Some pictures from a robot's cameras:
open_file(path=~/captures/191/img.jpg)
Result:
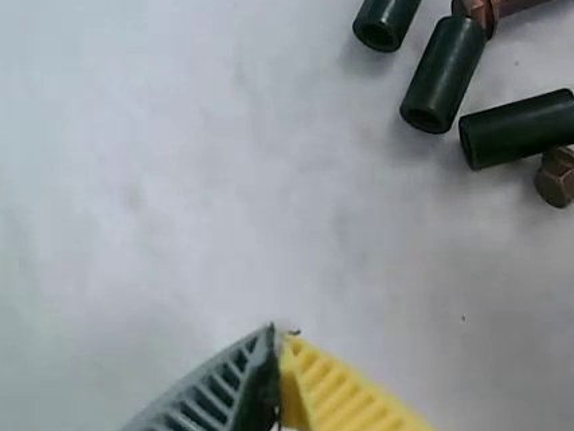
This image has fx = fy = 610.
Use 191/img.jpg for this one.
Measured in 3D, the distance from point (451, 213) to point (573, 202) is 35 mm.
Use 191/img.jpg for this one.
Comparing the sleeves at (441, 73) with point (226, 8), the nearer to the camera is the sleeves at (441, 73).
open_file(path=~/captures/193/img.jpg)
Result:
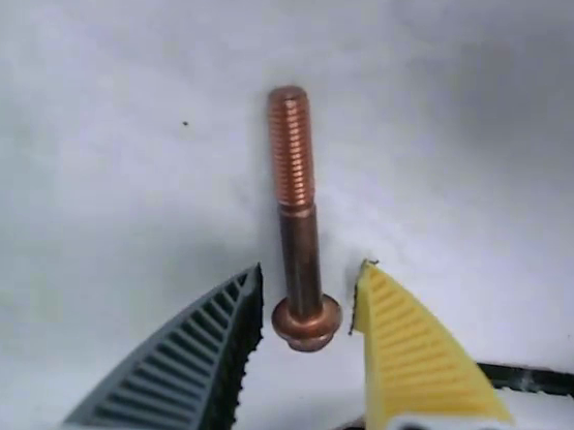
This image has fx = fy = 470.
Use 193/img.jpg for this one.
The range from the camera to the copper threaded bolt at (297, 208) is 115 mm.
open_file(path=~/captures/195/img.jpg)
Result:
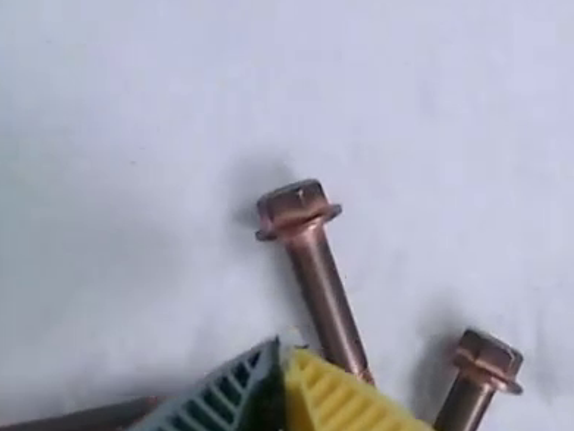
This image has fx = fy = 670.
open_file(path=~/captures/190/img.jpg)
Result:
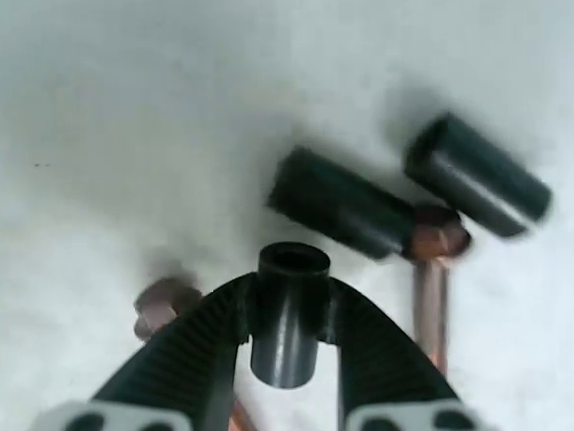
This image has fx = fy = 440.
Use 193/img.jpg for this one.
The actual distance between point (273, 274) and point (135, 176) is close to 48 mm.
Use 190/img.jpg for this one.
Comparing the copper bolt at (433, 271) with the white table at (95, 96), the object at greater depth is the copper bolt.
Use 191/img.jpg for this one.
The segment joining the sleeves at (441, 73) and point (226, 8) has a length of 77 mm.
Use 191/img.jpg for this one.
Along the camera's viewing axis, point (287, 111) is 197 mm out.
